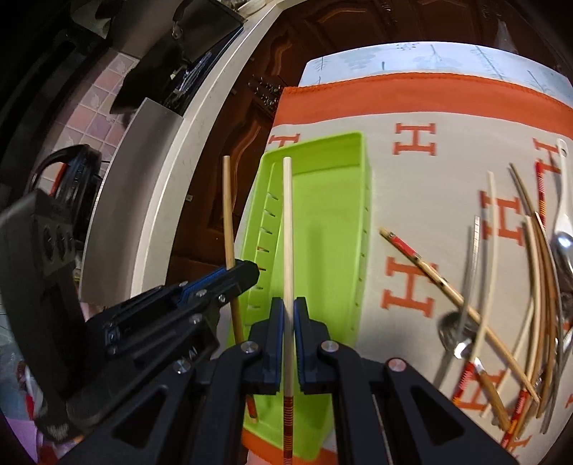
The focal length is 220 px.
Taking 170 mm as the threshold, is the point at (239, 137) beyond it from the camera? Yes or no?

Yes

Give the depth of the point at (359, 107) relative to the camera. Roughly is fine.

Around 227 mm

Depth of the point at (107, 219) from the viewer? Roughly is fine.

Around 245 mm

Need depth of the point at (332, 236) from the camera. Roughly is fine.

Around 213 mm

